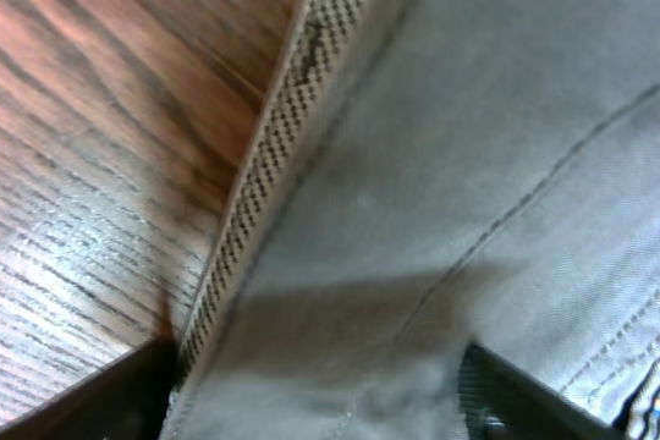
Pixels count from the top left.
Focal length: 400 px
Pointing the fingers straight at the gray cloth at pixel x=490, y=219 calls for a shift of 4.1 cm to the right and 3.2 cm up.
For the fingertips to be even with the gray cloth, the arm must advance 1.2 cm.
